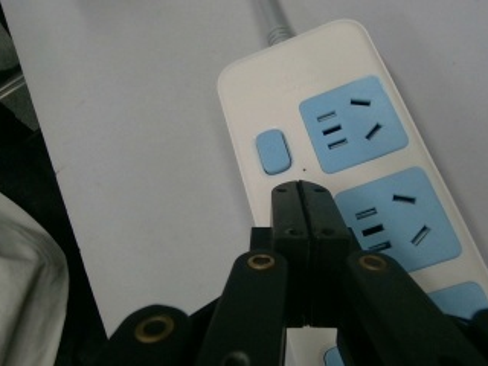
1. Quick check: width of the blue switch button? Use centimeters. Just the number.
1.2
2. Estimate the distance from the camera to the blue switch button. Use centimeters. Just the number.
13.5
